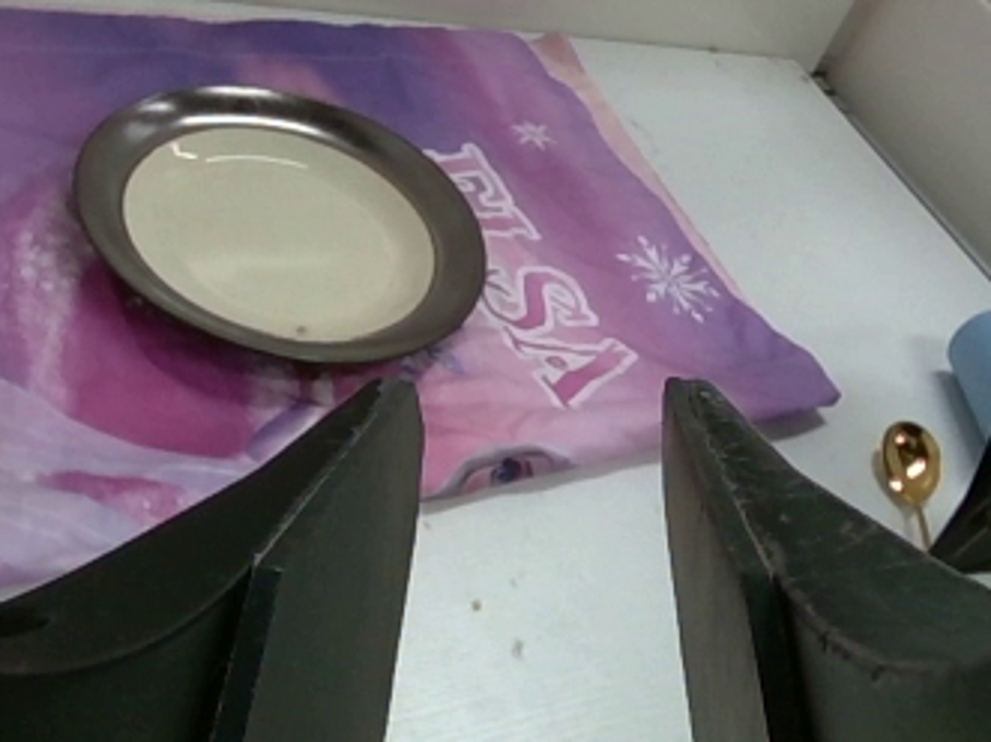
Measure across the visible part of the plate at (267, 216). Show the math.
Actual size ≈ 22.1 cm
Opposite edges: (79, 155), (480, 289)
Apparent size = sqrt((480 - 79)^2 + (289 - 155)^2) = 423 px
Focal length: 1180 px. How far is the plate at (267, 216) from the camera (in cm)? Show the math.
Distance from the camera = focal length * actual size / apparent size = 1180 * 22.1 / 423 = 61.7 cm
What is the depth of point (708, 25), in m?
1.052
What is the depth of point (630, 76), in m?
0.969
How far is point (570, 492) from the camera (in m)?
0.607
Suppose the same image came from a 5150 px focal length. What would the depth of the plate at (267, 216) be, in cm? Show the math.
Distance from the camera = focal length * actual size / apparent size = 5150 * 22.1 / 423 = 269.1 cm
